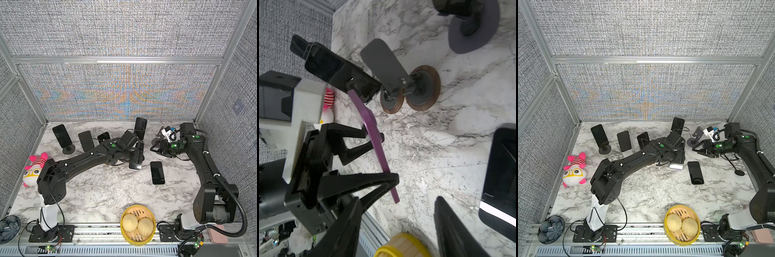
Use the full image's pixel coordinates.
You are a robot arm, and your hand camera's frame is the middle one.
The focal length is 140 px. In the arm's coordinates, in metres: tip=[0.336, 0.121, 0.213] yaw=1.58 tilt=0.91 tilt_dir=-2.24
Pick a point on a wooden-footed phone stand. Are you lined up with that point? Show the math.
Wooden-footed phone stand: at (385, 64)
Spot straight below the gripper: (480, 160)
Error right in the picture ≈ -0.113 m
Error up in the picture ≈ 0.152 m
Picture right, in the arm's axes = (cos(yaw), sin(yaw)) = (cos(1.58), sin(1.58)) = (-0.009, 1.000)
Picture up, in the arm's axes = (-sin(yaw), cos(yaw)) = (-1.000, -0.009)
Move = error right * picture right + error up * picture up = -0.113 * (-0.009, 1.000) + 0.152 * (-1.000, -0.009) = (-0.151, -0.114) m
New position = tip + move = (0.336, 0.121) + (-0.151, -0.114) = (0.185, 0.007) m
Length of the move = sqrt((-0.151)^2 + (-0.114)^2) = 0.189 m
Lined up (within 0.02 m)? 0.189 >= 0.02, so no
